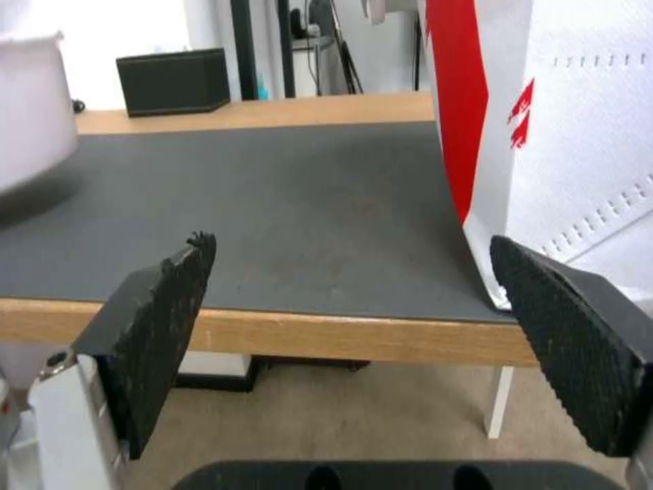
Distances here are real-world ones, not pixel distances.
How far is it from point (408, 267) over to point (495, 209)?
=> The distance is about 0.073 m.
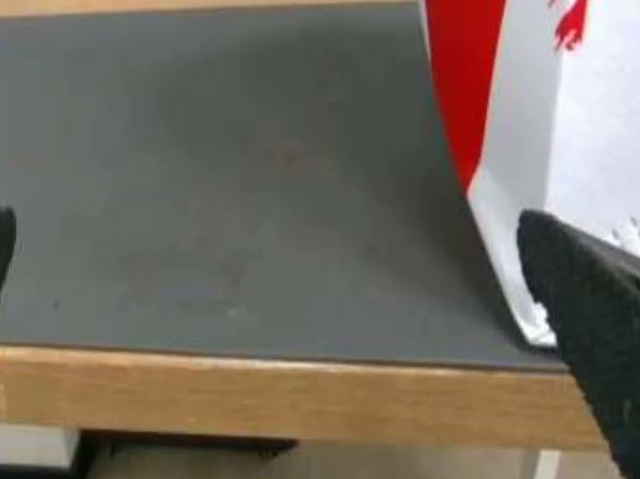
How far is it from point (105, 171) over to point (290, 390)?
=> The distance is about 0.164 m.
